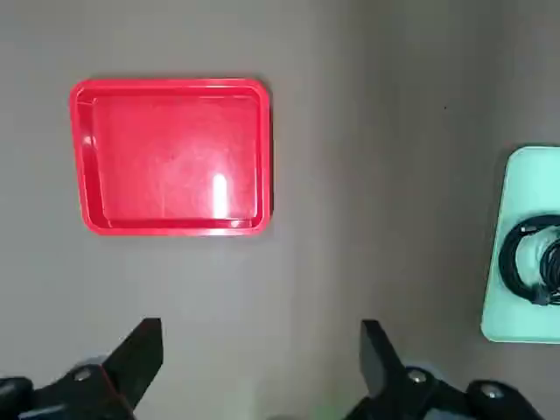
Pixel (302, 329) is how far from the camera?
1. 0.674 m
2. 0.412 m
1
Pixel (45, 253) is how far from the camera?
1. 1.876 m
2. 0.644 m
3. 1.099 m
2
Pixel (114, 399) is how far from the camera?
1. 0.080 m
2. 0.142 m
1
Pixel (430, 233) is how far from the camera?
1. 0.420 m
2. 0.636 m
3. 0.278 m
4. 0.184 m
2
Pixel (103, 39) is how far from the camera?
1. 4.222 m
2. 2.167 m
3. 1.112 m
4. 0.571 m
4
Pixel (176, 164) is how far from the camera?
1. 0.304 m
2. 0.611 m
2
